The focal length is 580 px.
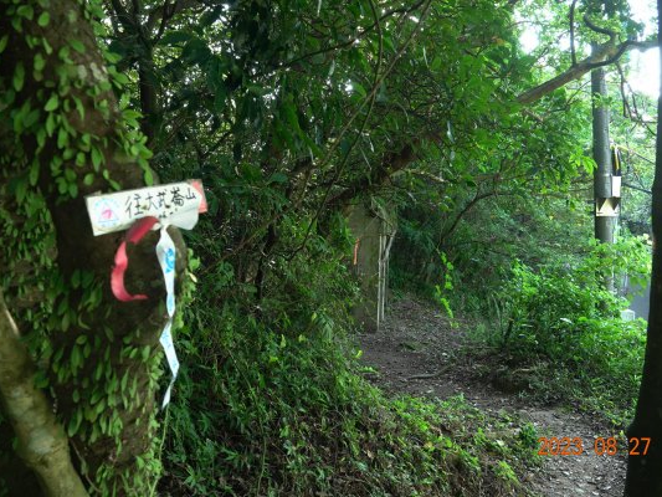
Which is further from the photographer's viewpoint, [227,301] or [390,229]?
[390,229]

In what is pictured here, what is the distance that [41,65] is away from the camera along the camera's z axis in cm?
132

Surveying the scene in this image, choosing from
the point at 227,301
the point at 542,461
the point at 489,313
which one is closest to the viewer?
the point at 227,301

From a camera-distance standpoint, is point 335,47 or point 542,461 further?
point 542,461

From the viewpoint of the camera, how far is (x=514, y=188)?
6.50 m

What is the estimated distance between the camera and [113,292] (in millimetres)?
1343

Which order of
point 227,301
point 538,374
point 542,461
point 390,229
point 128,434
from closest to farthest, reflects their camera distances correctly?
point 128,434
point 227,301
point 542,461
point 538,374
point 390,229

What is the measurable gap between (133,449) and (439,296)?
987cm

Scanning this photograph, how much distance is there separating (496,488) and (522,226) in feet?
31.0

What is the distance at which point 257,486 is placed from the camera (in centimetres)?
309

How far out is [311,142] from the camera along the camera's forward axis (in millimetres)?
2564

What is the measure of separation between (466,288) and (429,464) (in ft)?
27.2

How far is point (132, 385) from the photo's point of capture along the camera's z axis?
152cm

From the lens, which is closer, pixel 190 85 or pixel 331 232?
pixel 190 85

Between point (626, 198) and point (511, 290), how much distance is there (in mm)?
8999

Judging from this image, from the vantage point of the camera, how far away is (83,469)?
5.05ft

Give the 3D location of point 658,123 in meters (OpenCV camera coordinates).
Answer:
(1.72, -0.66, 3.05)

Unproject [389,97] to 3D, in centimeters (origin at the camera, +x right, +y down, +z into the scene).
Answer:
(39, -100, 384)

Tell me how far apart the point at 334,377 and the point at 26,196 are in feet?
9.25

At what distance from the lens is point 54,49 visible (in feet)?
4.36

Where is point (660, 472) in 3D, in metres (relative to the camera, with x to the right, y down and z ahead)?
(1.66, 1.13, 2.92)

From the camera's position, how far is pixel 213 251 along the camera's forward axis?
3549 mm

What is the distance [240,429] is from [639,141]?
14759 mm
